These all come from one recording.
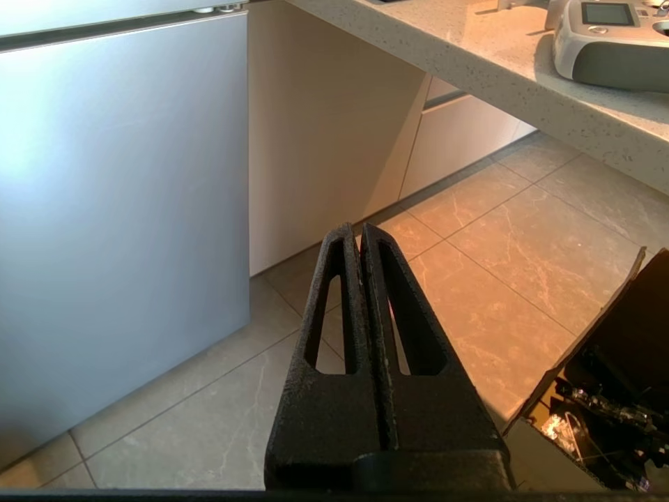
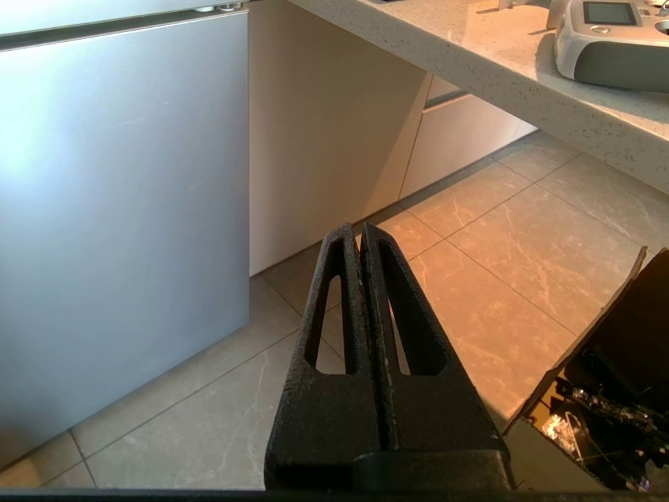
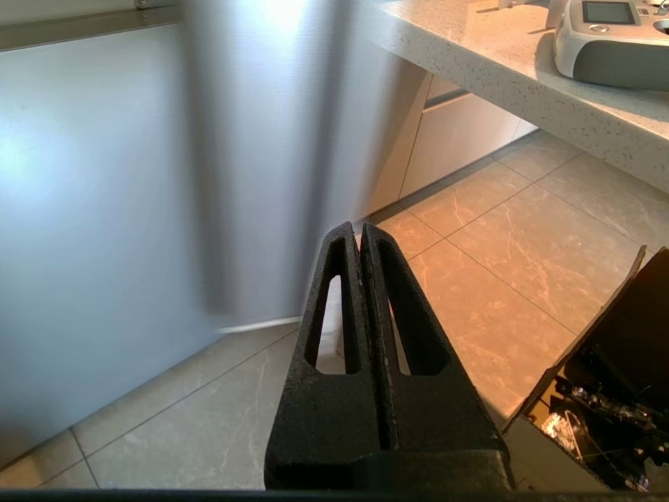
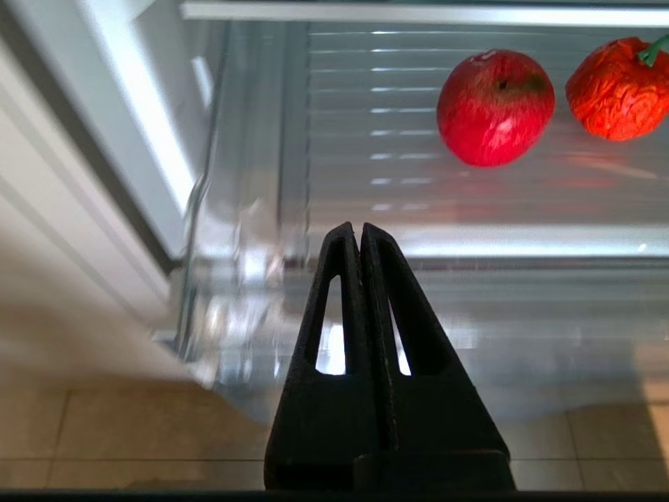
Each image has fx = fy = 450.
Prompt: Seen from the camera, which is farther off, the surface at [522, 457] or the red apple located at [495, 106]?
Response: surface at [522, 457]

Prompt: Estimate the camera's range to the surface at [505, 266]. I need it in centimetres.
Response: 38.1

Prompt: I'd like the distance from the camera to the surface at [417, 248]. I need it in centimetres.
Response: 36.5

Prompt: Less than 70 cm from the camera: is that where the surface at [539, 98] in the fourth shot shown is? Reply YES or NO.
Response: YES.

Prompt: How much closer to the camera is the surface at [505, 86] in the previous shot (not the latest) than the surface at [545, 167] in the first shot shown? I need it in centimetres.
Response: 133.4

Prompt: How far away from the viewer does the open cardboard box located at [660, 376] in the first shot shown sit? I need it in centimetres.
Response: 102.8

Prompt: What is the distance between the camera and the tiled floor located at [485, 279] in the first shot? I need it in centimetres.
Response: 134.6

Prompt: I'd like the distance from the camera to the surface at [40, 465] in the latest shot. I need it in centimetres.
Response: 97.0

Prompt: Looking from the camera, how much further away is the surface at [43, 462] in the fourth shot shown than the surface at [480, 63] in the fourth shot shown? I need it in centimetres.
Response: 68.1

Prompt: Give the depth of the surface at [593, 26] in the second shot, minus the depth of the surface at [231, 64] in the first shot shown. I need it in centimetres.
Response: -25.6

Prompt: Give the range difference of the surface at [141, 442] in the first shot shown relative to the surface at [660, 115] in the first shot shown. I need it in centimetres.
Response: 51.5

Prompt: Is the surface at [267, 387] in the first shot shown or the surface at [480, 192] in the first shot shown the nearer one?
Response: surface at [267, 387] in the first shot shown

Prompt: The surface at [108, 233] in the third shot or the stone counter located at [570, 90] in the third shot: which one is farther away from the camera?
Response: surface at [108, 233] in the third shot

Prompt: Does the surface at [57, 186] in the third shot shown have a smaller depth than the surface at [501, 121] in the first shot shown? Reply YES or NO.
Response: YES.

